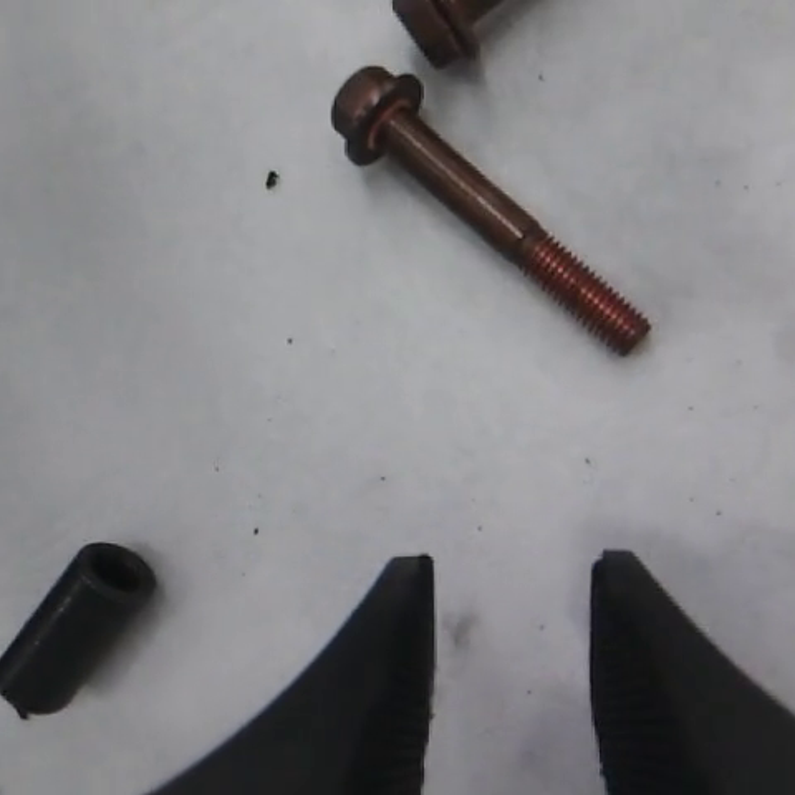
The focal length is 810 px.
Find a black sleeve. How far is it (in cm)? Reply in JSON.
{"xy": [73, 628], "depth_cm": 17.1}
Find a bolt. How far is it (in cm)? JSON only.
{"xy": [489, 209], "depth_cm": 15.5}
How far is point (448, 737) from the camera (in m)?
0.169
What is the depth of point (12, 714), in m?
0.192
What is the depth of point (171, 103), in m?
0.180
